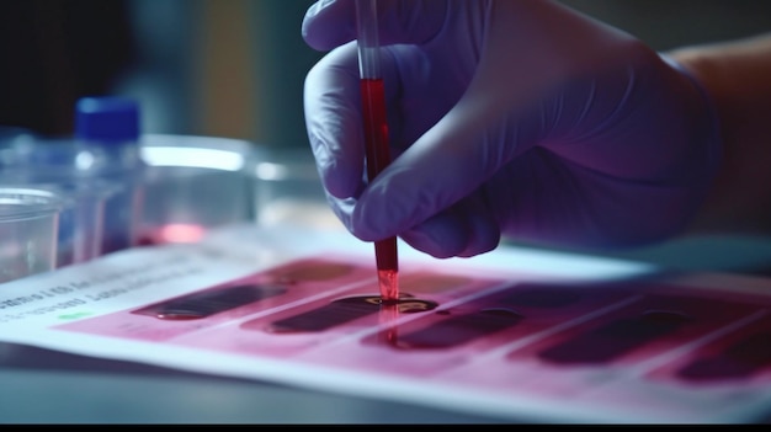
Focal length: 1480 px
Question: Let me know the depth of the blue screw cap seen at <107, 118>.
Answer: approximately 28.1 inches

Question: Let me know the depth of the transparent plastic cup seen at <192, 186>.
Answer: approximately 28.5 inches

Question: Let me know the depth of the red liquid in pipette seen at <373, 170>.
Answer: approximately 22.3 inches

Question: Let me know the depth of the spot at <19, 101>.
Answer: approximately 38.0 inches

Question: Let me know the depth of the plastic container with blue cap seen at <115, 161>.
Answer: approximately 28.5 inches

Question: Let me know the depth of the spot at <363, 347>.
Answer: approximately 20.6 inches

